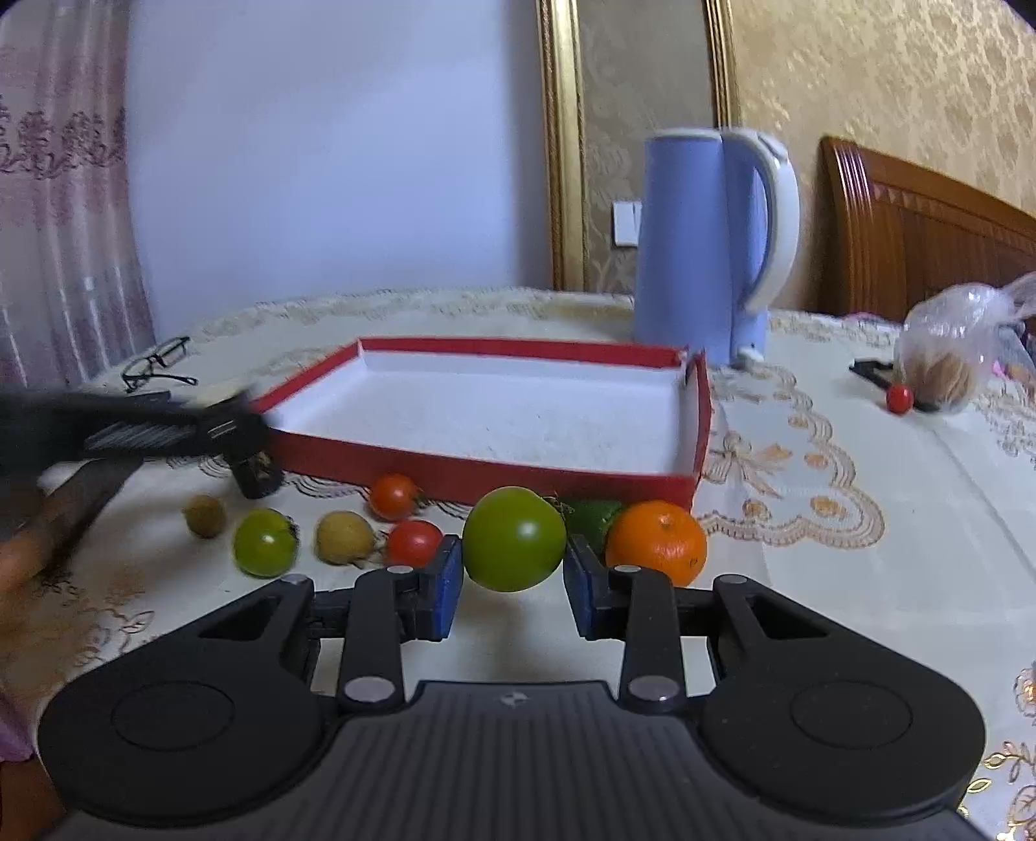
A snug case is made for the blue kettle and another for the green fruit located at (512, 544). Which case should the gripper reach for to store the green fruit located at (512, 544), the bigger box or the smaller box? The smaller box.
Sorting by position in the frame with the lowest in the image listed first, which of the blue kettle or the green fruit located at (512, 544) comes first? The green fruit.
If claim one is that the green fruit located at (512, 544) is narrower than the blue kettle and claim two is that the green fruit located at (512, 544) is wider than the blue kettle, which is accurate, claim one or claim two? Claim one.
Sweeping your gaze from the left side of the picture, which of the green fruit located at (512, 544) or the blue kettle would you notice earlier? The green fruit.
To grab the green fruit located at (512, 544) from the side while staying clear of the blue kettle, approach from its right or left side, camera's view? Left.
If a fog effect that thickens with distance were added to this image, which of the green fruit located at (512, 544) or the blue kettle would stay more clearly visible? The green fruit.
